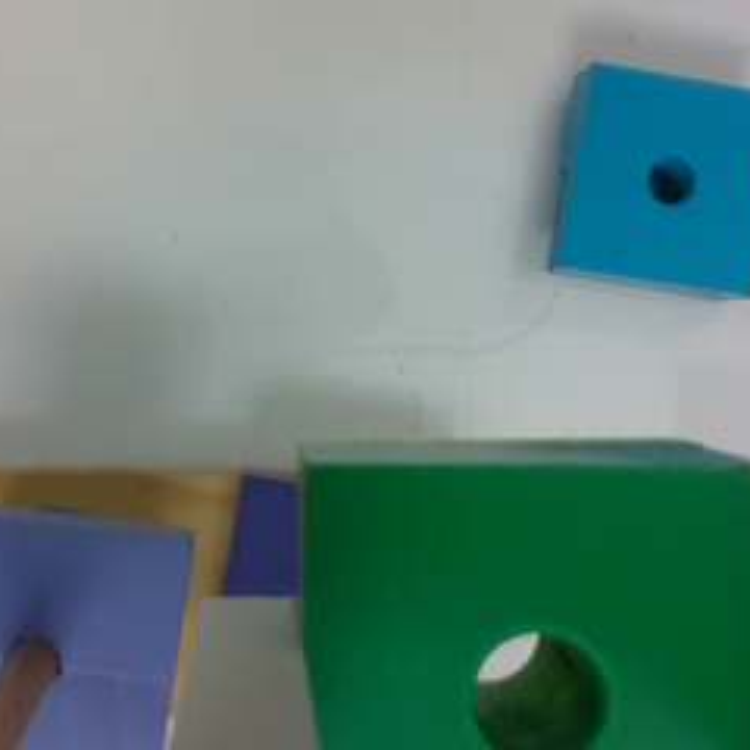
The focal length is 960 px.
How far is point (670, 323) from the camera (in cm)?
35.6
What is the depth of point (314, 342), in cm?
35.0
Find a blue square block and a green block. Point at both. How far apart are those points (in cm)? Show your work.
Blue square block: pixel (664, 164), depth ~ 33.2 cm
Green block: pixel (623, 551), depth ~ 10.6 cm
Gap in the image plane ~ 13.1 cm
Depth gap = 33.2 - 10.6 = 22.6 cm
Straight-line distance = sqrt(gap in the image plane**2 + depth gap**2) = sqrt(13.1**2 + 22.6**2) = 26.1 cm
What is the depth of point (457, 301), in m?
0.352
